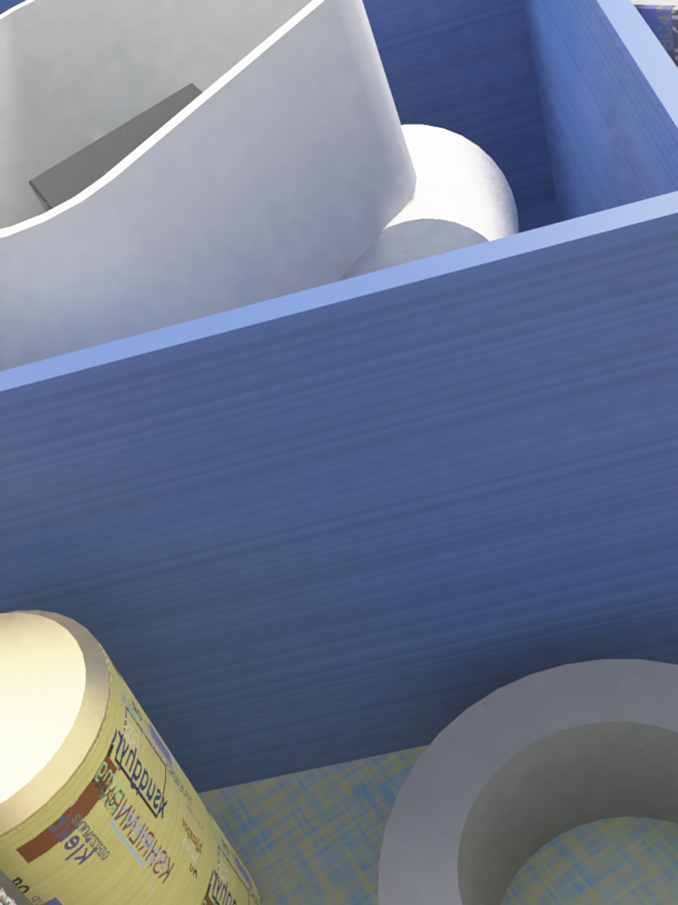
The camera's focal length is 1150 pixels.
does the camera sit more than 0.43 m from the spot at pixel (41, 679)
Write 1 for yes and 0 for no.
0
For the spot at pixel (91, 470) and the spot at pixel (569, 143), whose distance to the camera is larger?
The spot at pixel (569, 143)
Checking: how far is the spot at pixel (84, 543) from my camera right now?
0.300 m
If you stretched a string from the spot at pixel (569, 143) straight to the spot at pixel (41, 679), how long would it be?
0.317 m
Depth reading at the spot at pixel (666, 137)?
0.285 m
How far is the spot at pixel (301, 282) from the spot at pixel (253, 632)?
0.106 m
